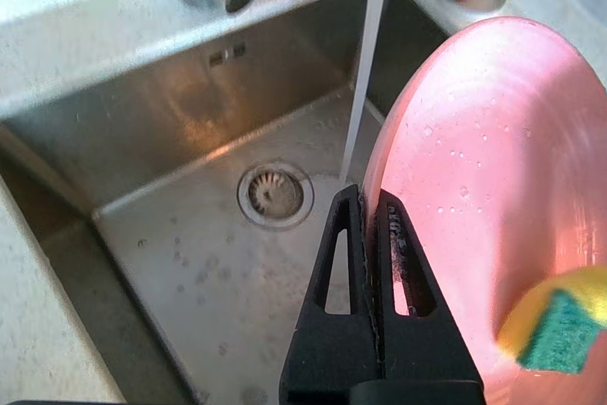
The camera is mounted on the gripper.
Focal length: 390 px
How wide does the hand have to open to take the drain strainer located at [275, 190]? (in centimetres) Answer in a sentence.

The drain strainer located at [275, 190] has a width of 11.6 cm.

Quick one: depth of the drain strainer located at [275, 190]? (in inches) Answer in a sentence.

From the viewpoint of this photo, the drain strainer located at [275, 190] is 23.5 in away.

